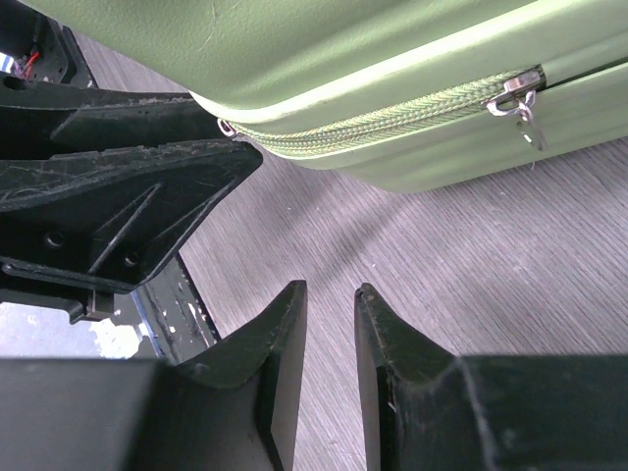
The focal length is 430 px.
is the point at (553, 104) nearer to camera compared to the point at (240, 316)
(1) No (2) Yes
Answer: (2)
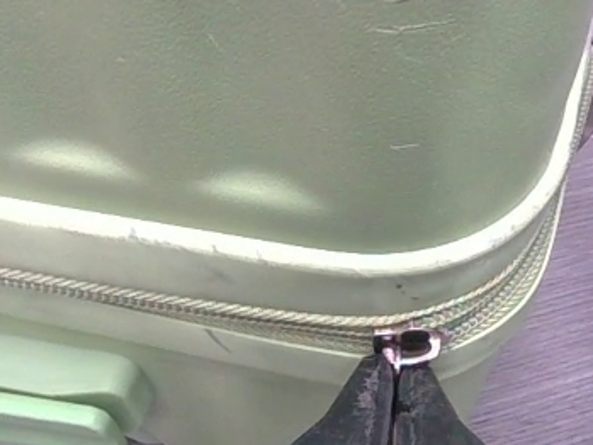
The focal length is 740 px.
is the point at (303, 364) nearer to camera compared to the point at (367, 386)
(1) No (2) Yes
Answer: (1)
